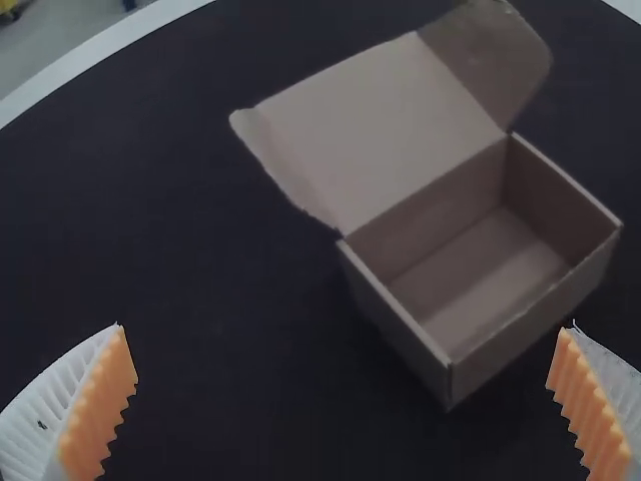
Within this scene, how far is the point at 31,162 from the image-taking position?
690 mm

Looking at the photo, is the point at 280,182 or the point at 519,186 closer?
the point at 280,182

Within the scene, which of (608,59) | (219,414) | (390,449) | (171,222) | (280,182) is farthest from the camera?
(608,59)

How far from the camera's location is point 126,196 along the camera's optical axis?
596 mm

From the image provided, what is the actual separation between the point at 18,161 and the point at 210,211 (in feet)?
1.338

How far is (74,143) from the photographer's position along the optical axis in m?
0.687

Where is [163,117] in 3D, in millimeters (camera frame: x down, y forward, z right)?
(-174, 674, -239)

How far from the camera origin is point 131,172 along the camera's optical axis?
620mm

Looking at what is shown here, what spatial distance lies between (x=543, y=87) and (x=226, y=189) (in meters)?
0.380

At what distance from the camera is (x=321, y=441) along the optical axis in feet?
1.310

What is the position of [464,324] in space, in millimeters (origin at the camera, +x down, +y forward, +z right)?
(59, 433, 95)

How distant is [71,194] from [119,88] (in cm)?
21.7

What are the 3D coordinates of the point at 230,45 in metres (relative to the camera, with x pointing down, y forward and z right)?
(-0.302, 0.751, -0.169)

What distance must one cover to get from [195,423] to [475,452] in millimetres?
225

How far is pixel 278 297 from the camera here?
0.482 meters

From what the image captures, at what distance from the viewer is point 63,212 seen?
0.605 m

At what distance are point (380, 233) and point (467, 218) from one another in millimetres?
101

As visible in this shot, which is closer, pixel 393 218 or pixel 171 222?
pixel 393 218

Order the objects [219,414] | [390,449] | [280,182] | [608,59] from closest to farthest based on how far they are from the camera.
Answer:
[280,182] → [390,449] → [219,414] → [608,59]

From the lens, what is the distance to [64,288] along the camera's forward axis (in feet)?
1.746

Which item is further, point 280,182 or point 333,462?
point 333,462

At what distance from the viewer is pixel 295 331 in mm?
459

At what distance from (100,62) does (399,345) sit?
738mm
